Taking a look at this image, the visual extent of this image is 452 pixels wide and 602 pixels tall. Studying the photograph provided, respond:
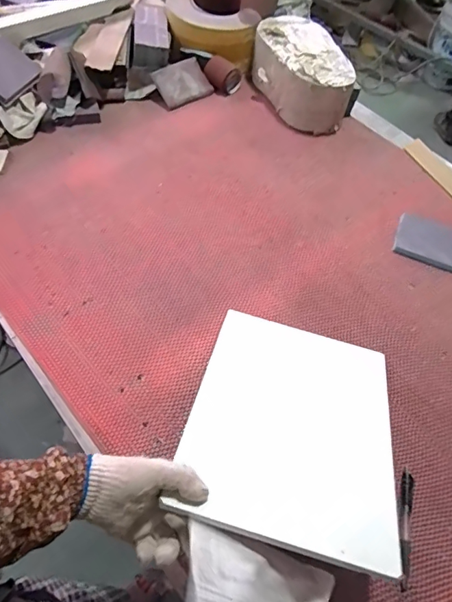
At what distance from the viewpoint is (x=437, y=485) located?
597 mm

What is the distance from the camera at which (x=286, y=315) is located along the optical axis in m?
0.73

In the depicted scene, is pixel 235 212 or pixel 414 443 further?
pixel 235 212

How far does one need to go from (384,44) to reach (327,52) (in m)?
1.52

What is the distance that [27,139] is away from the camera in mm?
898

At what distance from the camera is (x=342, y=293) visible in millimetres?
756

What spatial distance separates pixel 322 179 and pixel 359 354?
15.32 inches

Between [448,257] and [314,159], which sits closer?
[448,257]

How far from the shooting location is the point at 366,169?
914mm

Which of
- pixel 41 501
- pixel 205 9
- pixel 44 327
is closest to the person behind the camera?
pixel 41 501

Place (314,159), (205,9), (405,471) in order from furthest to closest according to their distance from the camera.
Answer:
(205,9) > (314,159) > (405,471)

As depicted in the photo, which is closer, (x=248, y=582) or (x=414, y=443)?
(x=248, y=582)

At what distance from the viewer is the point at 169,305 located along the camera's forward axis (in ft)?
2.37

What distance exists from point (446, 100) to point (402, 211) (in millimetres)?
1540

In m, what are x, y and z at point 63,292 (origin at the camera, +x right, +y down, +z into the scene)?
(-0.262, -0.014, 0.720)

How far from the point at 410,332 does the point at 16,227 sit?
27.12 inches

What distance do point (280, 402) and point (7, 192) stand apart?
62.3 cm

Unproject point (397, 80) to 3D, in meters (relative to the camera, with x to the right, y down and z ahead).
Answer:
(0.846, -1.090, 2.204)

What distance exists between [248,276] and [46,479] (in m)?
0.45

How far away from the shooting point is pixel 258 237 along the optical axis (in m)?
0.80

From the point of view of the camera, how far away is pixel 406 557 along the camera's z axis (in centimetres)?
54.0

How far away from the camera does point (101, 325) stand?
0.70 metres

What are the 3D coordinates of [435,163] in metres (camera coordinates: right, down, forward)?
(0.441, -0.290, 0.938)
